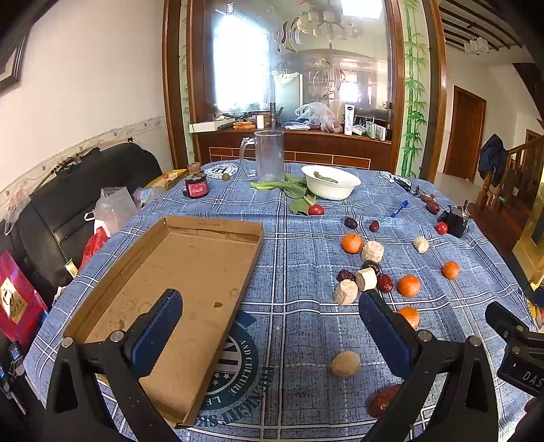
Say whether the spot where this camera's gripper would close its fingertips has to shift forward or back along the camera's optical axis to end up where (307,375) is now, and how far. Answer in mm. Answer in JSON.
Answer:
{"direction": "forward", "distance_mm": 40}

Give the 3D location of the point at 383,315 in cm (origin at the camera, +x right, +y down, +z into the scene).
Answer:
(5.0, 3.8, 7.8)

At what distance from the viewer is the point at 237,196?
510mm

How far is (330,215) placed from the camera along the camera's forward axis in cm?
40.1

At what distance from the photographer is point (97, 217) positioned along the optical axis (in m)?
0.636

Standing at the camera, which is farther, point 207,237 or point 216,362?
point 207,237

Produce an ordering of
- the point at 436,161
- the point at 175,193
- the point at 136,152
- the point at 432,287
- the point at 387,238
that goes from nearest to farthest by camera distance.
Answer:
the point at 432,287
the point at 387,238
the point at 175,193
the point at 436,161
the point at 136,152

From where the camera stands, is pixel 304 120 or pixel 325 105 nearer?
pixel 325 105

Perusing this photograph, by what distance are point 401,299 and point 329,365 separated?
144mm

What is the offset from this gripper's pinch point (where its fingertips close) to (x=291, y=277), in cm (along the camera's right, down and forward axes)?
(2.9, 3.4, 15.9)

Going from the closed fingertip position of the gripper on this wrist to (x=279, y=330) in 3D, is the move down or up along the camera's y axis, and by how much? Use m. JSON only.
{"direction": "down", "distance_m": 0.082}

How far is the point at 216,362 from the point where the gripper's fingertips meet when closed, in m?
0.123

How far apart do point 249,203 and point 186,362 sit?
1.222 ft

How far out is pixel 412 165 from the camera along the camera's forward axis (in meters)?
0.995

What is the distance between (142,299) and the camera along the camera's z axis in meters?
0.245

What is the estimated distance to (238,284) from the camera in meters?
0.279

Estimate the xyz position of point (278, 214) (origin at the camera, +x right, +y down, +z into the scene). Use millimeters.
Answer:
(15, -28, 409)

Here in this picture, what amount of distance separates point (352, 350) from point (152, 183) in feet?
4.342

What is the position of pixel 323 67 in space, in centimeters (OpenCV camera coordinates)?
(29.3, -90.6, 89.2)

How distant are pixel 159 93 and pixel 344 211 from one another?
1784 millimetres

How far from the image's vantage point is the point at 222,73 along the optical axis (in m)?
1.132

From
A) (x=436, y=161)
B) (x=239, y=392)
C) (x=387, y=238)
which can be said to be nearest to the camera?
(x=239, y=392)

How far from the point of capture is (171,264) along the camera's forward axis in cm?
30.8

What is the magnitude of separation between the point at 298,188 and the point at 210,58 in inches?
52.46

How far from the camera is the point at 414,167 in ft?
3.258

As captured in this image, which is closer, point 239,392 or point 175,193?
point 239,392

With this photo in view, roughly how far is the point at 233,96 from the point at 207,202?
43.53 inches
